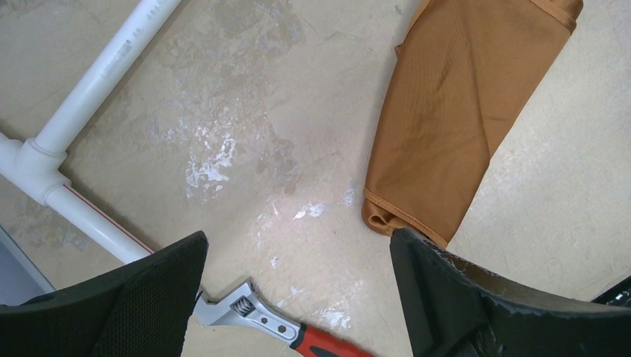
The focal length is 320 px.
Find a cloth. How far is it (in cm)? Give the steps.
Position in the image: (478, 50)
Edges: (395, 67), (507, 132)
Size in the image = √((507 - 395)² + (132 - 67)²) = 129 px
Physical size ≈ 12.8 cm
Distance = focal length × physical size / size in the image = 320 × 12.8 / 129 = 31.8 cm
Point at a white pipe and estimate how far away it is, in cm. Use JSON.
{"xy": [137, 24], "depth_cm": 29.6}
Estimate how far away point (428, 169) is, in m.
0.31
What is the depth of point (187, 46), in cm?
32.3
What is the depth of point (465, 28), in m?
0.29
